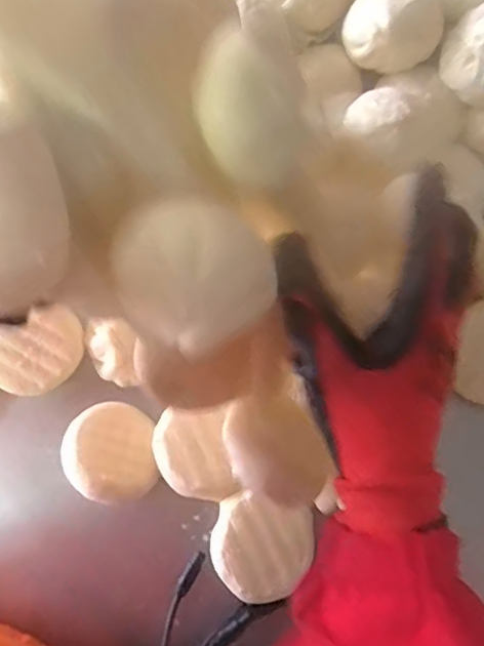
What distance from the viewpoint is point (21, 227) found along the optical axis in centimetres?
23.0

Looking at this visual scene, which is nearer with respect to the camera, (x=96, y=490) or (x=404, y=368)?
(x=404, y=368)

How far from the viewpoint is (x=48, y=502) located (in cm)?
51.1

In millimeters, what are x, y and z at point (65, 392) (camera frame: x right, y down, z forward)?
(-149, 58, 523)

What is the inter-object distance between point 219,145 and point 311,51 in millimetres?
287

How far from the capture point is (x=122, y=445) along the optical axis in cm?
47.0

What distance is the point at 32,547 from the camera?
50.7 cm

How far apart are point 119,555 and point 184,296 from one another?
325mm

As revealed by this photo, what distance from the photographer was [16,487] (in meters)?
0.515

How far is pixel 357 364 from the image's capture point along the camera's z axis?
28.0 centimetres

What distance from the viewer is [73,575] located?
1.649ft

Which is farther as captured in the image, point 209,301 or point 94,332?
point 94,332

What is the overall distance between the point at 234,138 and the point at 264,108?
0.019m

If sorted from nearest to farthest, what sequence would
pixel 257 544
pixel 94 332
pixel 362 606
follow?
pixel 362 606
pixel 257 544
pixel 94 332

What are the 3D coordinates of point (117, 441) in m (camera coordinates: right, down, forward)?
(-0.094, 0.089, 0.468)

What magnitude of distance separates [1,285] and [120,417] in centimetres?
25.4

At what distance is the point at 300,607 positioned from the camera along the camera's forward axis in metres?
0.281

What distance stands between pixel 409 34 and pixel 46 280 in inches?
14.63

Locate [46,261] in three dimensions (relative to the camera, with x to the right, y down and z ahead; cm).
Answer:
(-7.6, -2.4, 24.0)

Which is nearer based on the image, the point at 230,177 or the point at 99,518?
the point at 230,177

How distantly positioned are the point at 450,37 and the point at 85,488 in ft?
1.488

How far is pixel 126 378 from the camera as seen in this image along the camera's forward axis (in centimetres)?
49.7

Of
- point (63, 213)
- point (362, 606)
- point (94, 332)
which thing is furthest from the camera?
point (94, 332)
